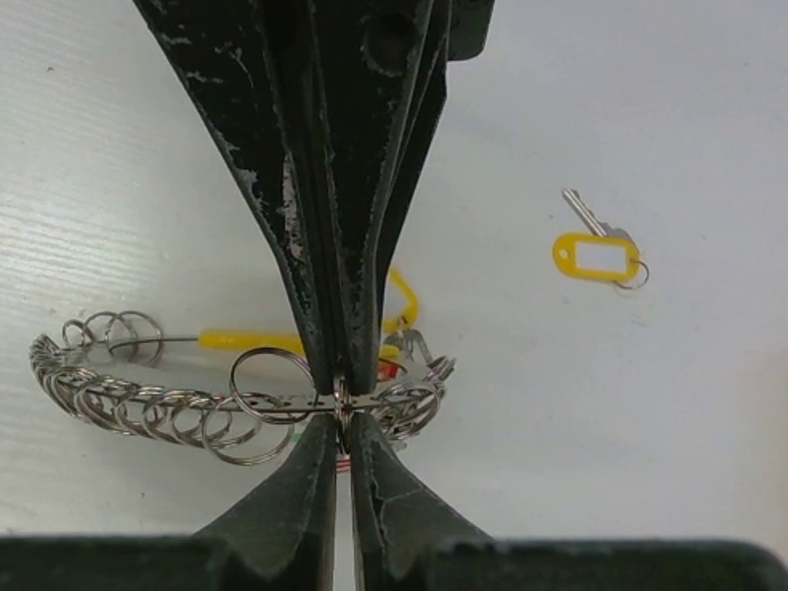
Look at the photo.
Ignoring left-right and up-down, how far ahead of the fingers along the gripper's pointing direction is the yellow-tagged key @ (588, 257)?

0.152 m

distance left right from fingers to the yellow-tagged key @ (588, 257)?

right by 0.121 m

